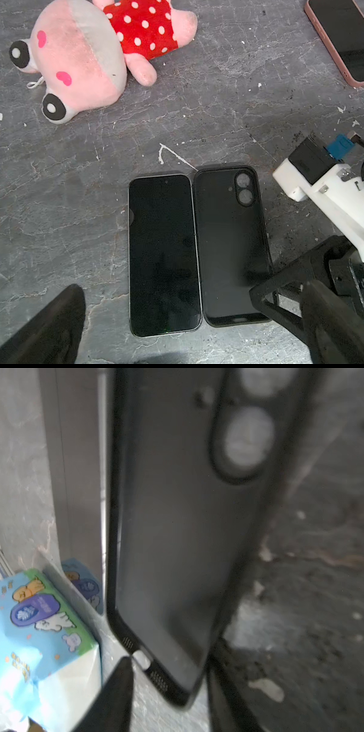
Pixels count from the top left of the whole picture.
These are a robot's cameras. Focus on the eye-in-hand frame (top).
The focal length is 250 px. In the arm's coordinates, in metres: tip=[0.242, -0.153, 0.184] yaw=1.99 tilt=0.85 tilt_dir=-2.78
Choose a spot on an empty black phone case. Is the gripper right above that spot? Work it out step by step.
Empty black phone case: at (230, 245)
Going straight down, the gripper lands at: (183, 279)
Offset right in the picture: about 0.050 m
Offset up in the picture: about 0.031 m
Picture right, in the arm's axes = (cos(yaw), sin(yaw)) = (cos(1.99), sin(1.99)) = (-0.407, 0.913)
Picture up, in the arm's axes = (-sin(yaw), cos(yaw)) = (-0.913, -0.407)
Move = offset right * picture right + offset up * picture up = 0.050 * (-0.407, 0.913) + 0.031 * (-0.913, -0.407) = (-0.049, 0.033) m
New position = tip + move = (0.242, -0.153) + (-0.049, 0.033) = (0.193, -0.120) m
Length of the move = sqrt((-0.049)^2 + 0.033^2) = 0.059 m
Lined up (within 0.02 m)? 0.059 >= 0.02, so no
